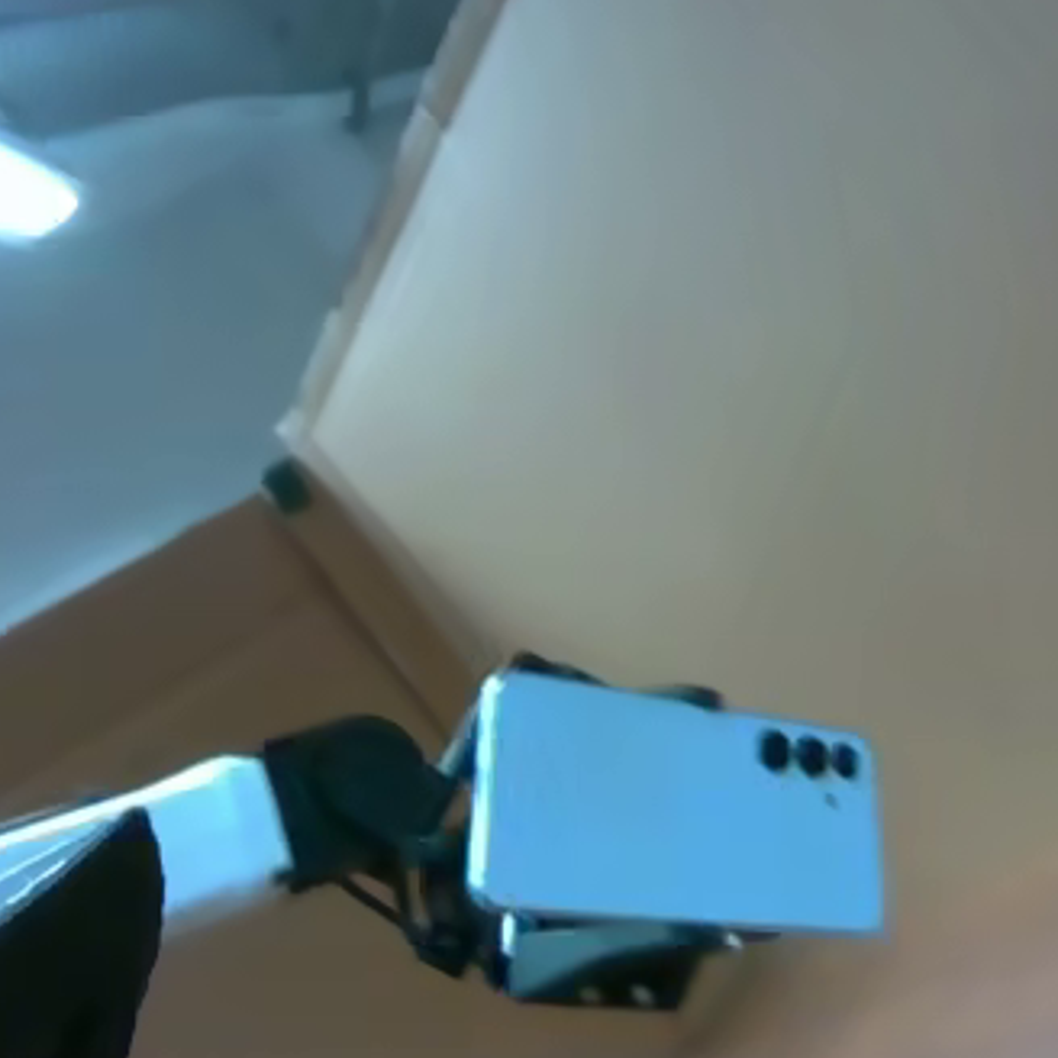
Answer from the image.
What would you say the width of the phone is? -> My estimate is 2.6 inches.
